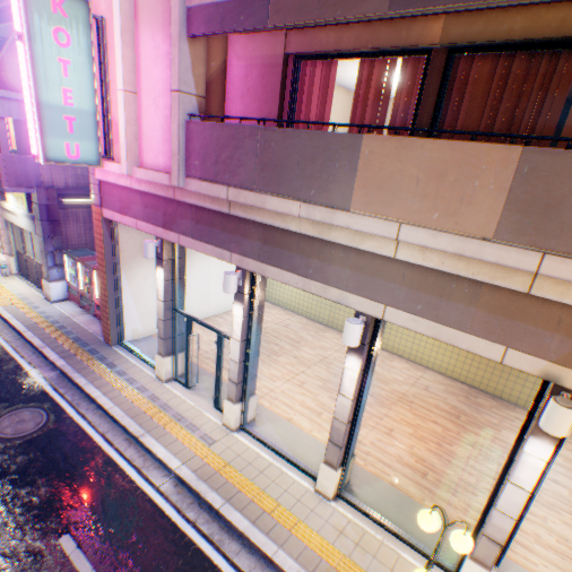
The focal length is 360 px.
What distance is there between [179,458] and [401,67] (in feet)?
29.0

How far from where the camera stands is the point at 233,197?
707cm

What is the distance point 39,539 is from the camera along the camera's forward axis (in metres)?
6.08

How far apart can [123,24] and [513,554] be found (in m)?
13.2

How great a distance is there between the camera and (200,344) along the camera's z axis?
42.2 ft

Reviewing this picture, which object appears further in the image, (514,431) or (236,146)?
(514,431)

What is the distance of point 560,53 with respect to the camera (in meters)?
5.14

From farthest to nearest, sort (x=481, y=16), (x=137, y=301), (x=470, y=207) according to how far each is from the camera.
(x=137, y=301)
(x=481, y=16)
(x=470, y=207)

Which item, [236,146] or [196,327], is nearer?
[236,146]

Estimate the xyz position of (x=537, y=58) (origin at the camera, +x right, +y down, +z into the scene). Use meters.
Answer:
(3.55, -3.18, 5.30)

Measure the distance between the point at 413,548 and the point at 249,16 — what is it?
9.70m

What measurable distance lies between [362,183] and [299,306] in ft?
37.0

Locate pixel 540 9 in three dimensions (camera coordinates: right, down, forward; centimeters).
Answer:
(331, -356, 493)

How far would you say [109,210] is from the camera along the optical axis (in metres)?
10.4

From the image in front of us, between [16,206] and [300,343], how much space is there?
12.5 meters

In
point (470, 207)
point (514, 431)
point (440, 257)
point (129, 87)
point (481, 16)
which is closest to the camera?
point (470, 207)

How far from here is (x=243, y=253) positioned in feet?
24.5

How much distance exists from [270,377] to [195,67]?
830 centimetres

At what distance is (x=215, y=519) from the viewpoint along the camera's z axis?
6.77 meters

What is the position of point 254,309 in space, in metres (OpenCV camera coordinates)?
(-0.68, 0.55, 8.01)

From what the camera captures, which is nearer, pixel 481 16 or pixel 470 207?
pixel 470 207

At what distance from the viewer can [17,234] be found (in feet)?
53.8

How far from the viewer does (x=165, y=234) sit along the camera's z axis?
8.99 meters
